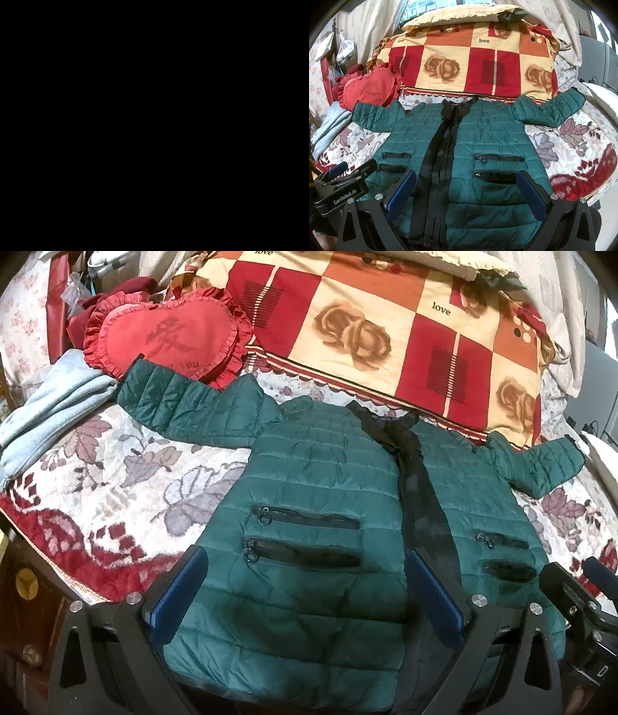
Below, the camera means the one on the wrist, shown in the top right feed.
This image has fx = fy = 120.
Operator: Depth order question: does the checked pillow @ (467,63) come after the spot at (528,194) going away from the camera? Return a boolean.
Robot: true
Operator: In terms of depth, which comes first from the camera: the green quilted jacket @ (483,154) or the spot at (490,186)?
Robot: the spot at (490,186)
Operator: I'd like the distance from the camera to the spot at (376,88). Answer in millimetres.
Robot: 499mm
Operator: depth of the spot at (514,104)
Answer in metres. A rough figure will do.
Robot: 0.39m
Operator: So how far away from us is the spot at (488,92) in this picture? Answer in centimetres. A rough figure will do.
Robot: 53cm
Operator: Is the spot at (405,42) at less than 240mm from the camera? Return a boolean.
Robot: false
